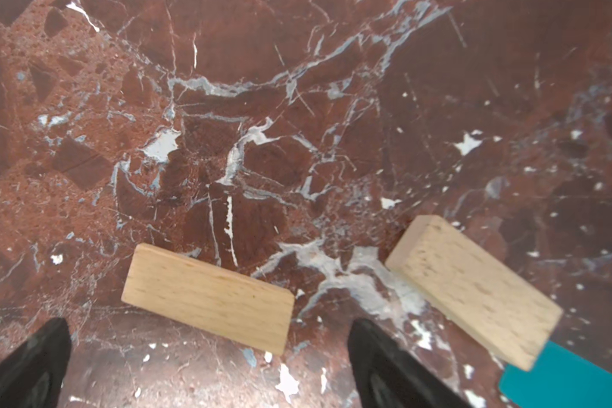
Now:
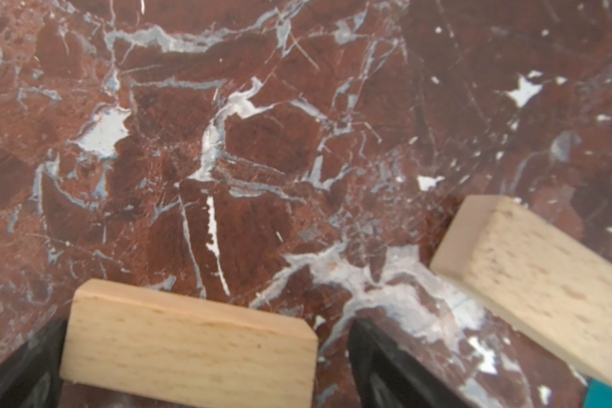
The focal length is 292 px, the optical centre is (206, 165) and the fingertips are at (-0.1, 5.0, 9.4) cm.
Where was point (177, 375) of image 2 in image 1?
[197, 309]
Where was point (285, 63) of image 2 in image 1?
[290, 109]
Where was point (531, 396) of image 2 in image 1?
[457, 371]
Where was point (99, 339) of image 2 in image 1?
[149, 278]
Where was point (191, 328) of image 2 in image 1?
[209, 279]
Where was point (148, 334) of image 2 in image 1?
[181, 280]
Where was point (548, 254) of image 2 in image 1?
[465, 259]
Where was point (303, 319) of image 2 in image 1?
[288, 290]
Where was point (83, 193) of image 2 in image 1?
[144, 184]
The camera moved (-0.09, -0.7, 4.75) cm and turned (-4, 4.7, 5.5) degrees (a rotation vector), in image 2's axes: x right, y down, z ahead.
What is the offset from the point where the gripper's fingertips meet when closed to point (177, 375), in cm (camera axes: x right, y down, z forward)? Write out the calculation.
In image 1: (197, 309)
Lens distortion: small
Without the rotation = (197, 309) rotated by (4, -4.7, -5.5) degrees = (186, 286)
Shift in y = 286 - 375 = -89 px
Pixels from centre = 286 - 165 = 121 px
Depth = (focal length · move down - pixels from centre · move ahead) / shift = (292 · (-0.7) - 121 · 4.75) / (-89) = (-204.4 - 574.75) / (-89) = -779.15 / (-89) = 8.8 cm
Right of the camera ≈ -0.9 cm
Down from the camera ≈ 5.9 cm
From the fingertips = (right, down, depth) - fingertips = (-0.9, 5.9, 8.8) - (-0.1, 5.0, 9.4) = (-0.8, 0.9, -0.6) cm
Between the fingers? yes
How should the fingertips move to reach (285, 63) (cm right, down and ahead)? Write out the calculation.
In image 1: (290, 109)
Lens distortion: small
Without the rotation = (290, 109) rotated by (4, -4.7, -5.5) degrees = (259, 82)
Shift in x = 259 - 285 = -26 px
Pixels from centre = 259 - 206 = 53 px
Depth = (focal length · move right - pixels from centre · move ahead) / shift = (292 · (-0.09) - 53 · 4.75) / (-26) = (-26.28 - 251.75) / (-26) = -278.03 / (-26) = 10.7 cm
Right of the camera ≈ 2.9 cm
Down from the camera ≈ -3.5 cm
From the fingertips = (right, down, depth) - fingertips = (2.9, -3.5, 10.7) - (-0.1, 5.0, 9.4) = (3.0, -8.5, 1.3) cm
Between the fingers? no
